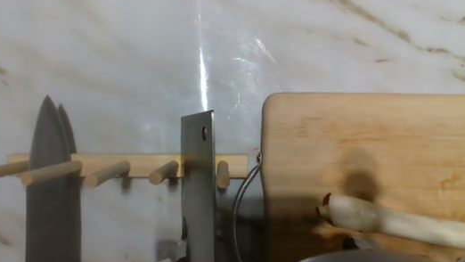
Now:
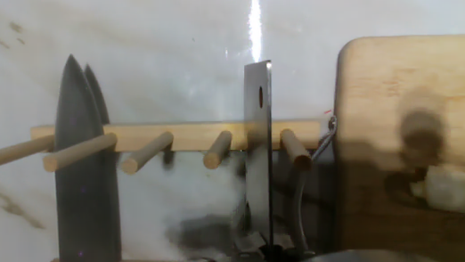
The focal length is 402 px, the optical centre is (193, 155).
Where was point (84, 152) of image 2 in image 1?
[54, 173]
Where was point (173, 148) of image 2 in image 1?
[130, 174]
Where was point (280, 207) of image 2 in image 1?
[218, 227]
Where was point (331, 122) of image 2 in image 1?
[258, 156]
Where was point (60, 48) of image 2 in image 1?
[37, 89]
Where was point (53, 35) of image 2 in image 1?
[33, 78]
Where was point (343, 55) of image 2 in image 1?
[265, 105]
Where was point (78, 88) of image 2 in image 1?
[52, 122]
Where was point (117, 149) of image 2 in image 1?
[81, 174]
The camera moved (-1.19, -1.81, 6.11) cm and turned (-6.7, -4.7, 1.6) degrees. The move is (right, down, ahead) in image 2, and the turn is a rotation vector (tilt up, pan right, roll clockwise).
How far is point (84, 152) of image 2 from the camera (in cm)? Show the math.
In image 1: (54, 173)
Lens distortion: small
Corrected for the turn = (54, 173) rotated by (6.7, 4.7, -1.6) degrees = (90, 129)
Shift in y = 129 - 152 = -23 px
Pixels from centre = 129 - 155 = -26 px
Depth = (focal length * move down - pixels from centre * move ahead) / shift = (402 * (-1.81) - (-26) * 6.11) / (-23) = (-727.62 - (-158.86)) / (-23) = -568.76 / (-23) = 24.7 cm
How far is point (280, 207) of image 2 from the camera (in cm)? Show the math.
In image 1: (218, 227)
Lens distortion: small
Corrected for the turn = (218, 227) rotated by (6.7, 4.7, -1.6) degrees = (252, 178)
Shift in y = 178 - 207 = -29 px
Pixels from centre = 178 - 155 = 23 px
Depth = (focal length * move down - pixels from centre * move ahead) / shift = (402 * (-1.81) - 23 * 6.11) / (-29) = (-727.62 - 140.53) / (-29) = -868.15 / (-29) = 29.9 cm
